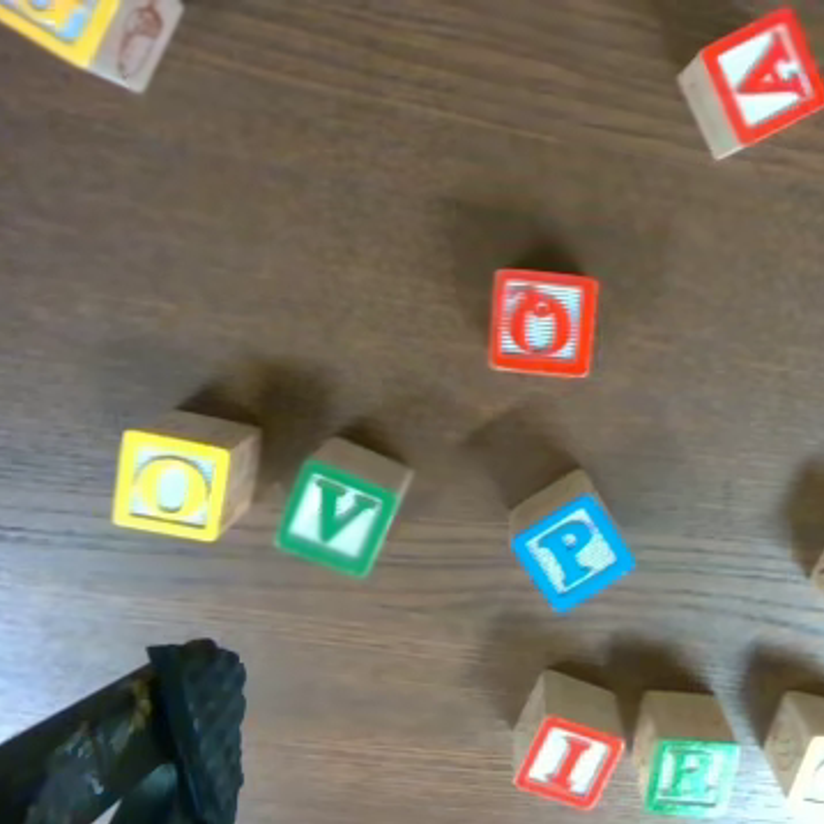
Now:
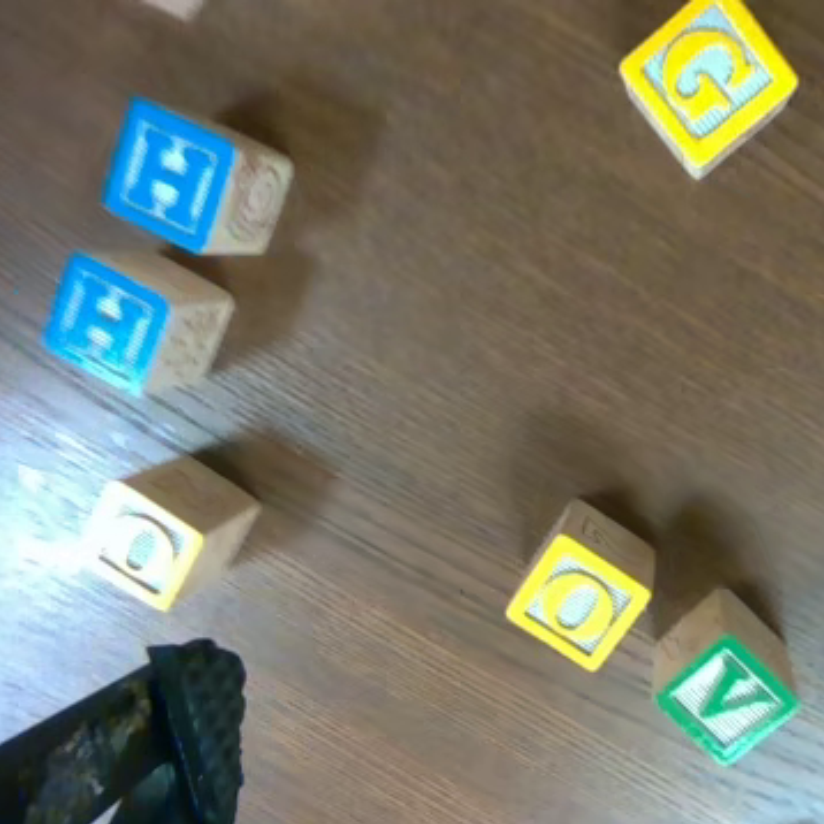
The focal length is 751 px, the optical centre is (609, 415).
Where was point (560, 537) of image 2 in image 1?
[128, 434]
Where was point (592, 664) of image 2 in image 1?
[211, 535]
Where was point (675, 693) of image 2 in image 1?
[293, 531]
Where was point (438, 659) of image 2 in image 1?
[121, 607]
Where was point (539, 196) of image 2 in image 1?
[11, 154]
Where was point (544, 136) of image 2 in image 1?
out of view
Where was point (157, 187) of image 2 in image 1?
out of view
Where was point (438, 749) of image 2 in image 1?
hidden
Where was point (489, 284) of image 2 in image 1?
[3, 249]
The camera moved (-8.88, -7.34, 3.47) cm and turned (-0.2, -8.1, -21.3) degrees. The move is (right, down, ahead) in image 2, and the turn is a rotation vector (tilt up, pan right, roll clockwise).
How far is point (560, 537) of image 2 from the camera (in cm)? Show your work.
Same point in image 1: (128, 434)
Lens distortion: small
Without the rotation = (128, 434) rotated by (0.2, 8.1, 21.3) degrees = (288, 286)
Parallax in x = 288 - 560 = -272 px
Pixels from centre = 288 - 609 = -321 px
Depth = (focal length * move right - pixels from centre * move ahead) / parallax = (751 * (-8.88) - (-321) * 3.47) / (-272) = (-6668.88 - (-1113.87)) / (-272) = -5555.01 / (-272) = 20.4 cm
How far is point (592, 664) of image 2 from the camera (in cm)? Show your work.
Same point in image 1: (211, 535)
Lens distortion: small
Without the rotation = (211, 535) rotated by (0.2, 8.1, 21.3) degrees = (322, 401)
Parallax in x = 322 - 592 = -270 px
Pixels from centre = 322 - 609 = -287 px
Depth = (focal length * move right - pixels from centre * move ahead) / parallax = (751 * (-8.88) - (-287) * 3.47) / (-270) = (-6668.88 - (-995.89)) / (-270) = -5672.99 / (-270) = 21.0 cm
